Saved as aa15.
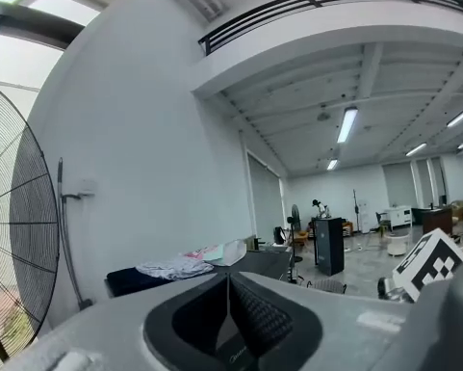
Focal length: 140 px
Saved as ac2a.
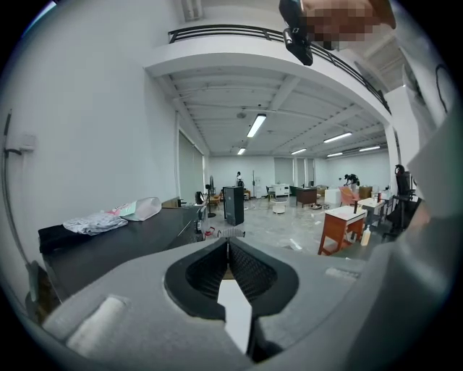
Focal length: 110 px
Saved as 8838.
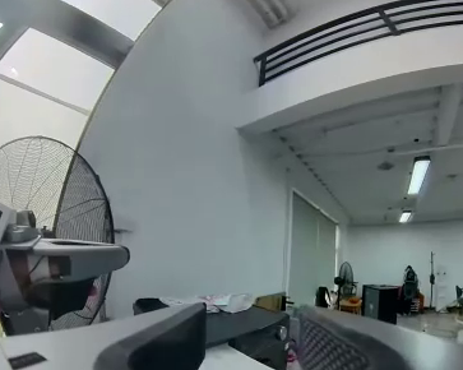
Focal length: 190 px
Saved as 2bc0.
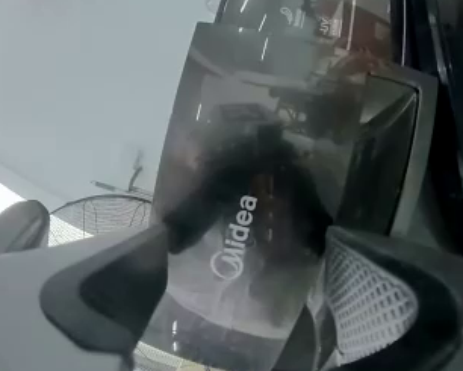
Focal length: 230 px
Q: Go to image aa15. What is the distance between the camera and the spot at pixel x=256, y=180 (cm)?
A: ~319cm.
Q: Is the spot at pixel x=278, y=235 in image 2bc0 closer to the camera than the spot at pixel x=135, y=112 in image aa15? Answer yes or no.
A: Yes.
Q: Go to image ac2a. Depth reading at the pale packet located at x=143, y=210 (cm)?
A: ~39cm.
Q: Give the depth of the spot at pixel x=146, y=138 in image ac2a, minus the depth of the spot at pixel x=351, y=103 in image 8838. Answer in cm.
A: -32cm.
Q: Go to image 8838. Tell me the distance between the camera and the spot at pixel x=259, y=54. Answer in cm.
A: ~274cm.
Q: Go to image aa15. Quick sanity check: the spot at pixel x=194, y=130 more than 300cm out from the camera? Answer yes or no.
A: No.
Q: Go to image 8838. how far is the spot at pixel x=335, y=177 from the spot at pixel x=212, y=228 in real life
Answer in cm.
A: ~266cm.
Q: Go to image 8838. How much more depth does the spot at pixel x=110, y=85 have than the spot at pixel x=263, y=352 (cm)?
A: ~53cm.
